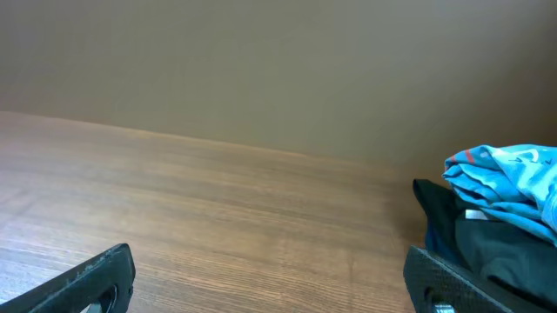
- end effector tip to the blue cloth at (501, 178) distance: 34.5 cm
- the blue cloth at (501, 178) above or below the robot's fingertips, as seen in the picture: above
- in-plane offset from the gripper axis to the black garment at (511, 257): 20.9 cm to the right and 11.5 cm down
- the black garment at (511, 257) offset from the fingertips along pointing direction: 11.8 cm
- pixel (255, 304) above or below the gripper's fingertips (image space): below
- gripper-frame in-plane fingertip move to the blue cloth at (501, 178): 25.8 cm to the right and 8.6 cm down
